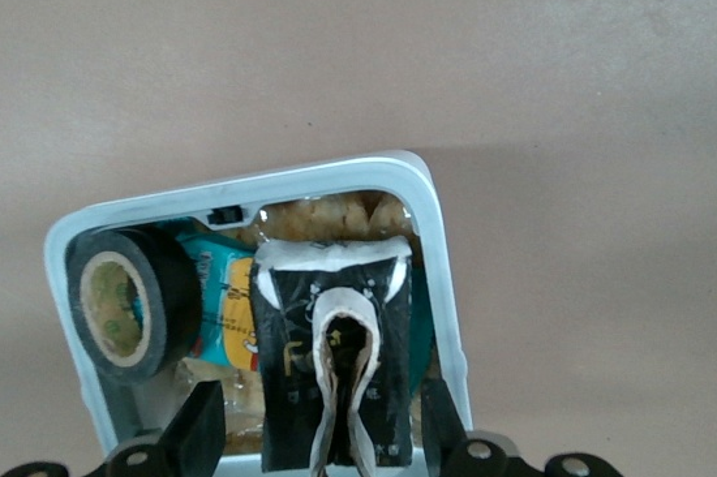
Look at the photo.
**If the gripper were to line up with the black tape roll located at (124, 299), would it shift left or right?**
left

**If the gripper were to line up with the black snack wrapper located at (286, 360), would it shift left or right?**
left

**how far away is the black tape roll located at (124, 299) from the camera in this shot
Report lengths in millimeters. No need to be exact.**
197

**For the tool to point directly at the black snack wrapper located at (286, 360), does it move up or down in the camera picture?**
up

